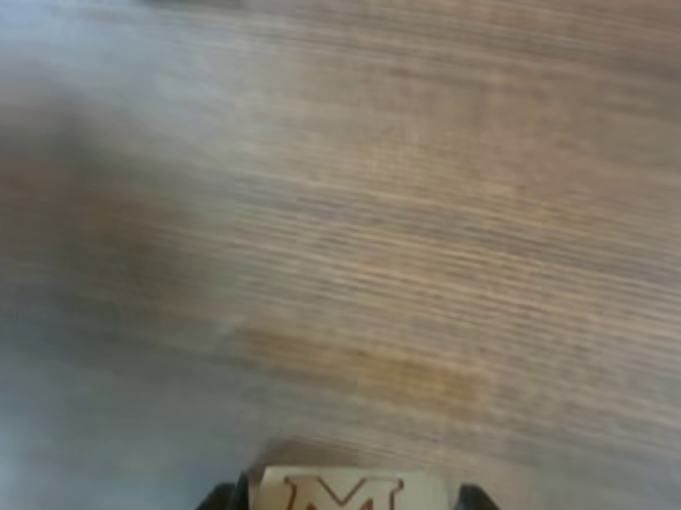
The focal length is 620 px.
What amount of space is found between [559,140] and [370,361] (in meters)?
0.093

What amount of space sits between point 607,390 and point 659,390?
0.053ft

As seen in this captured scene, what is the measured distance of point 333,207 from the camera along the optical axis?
0.671 feet

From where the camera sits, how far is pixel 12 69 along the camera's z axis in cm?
21.4

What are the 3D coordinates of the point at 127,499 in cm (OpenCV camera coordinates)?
(-7.7, 8.9, 22.1)

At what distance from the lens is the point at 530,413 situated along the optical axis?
0.201 metres

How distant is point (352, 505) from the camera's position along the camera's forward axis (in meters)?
0.088

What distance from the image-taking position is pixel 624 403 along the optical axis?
0.648 ft

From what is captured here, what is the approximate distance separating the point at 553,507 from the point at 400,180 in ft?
0.396

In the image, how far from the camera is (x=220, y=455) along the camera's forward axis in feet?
0.706

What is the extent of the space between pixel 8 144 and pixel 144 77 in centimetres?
5.4

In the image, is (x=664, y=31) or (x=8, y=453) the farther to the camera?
(x=8, y=453)

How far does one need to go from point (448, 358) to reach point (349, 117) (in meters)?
0.085

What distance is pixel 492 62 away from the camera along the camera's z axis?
7.70 inches

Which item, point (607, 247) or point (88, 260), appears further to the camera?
point (88, 260)

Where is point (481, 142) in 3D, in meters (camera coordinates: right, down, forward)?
(0.045, -0.035, 0.198)

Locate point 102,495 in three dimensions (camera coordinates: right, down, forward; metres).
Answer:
(-0.086, 0.088, 0.222)

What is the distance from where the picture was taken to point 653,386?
0.643 ft

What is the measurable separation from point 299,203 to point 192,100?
49mm

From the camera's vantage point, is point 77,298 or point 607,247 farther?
point 77,298

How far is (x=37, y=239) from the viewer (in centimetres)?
21.7
